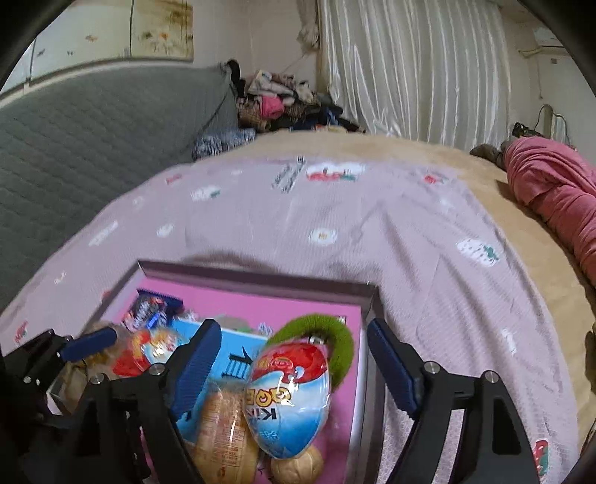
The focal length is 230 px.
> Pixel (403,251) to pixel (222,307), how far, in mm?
222
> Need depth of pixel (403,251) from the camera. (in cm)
26.3
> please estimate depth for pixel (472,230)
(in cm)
29.7
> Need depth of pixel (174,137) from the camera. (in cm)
83.4
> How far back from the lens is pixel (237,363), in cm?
18.1
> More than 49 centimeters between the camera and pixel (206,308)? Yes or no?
No
